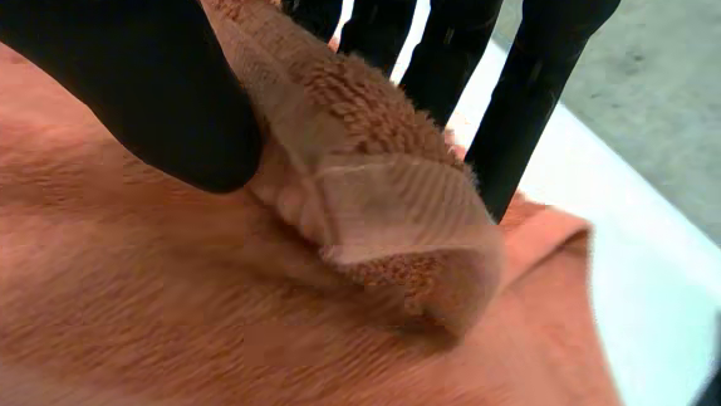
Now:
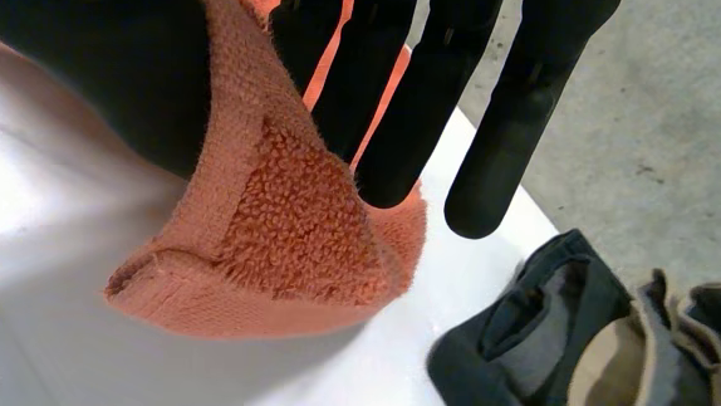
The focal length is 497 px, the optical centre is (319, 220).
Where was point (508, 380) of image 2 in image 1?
out of view
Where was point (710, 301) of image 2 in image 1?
out of view
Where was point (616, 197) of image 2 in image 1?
out of view
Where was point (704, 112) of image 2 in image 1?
out of view
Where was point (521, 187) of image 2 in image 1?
[680, 214]
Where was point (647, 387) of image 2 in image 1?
out of view
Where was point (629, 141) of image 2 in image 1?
out of view
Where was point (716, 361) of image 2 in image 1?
out of view
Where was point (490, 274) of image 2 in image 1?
[694, 331]
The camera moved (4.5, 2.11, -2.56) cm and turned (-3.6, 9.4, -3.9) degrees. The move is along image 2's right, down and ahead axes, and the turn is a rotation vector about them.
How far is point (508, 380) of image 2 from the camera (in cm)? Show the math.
Same point in image 1: out of view, so can't triangulate
Depth by eye ≈ 23.6 cm
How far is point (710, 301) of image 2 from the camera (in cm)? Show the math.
Same point in image 1: out of view, so can't triangulate
Depth by eye ≈ 25.2 cm
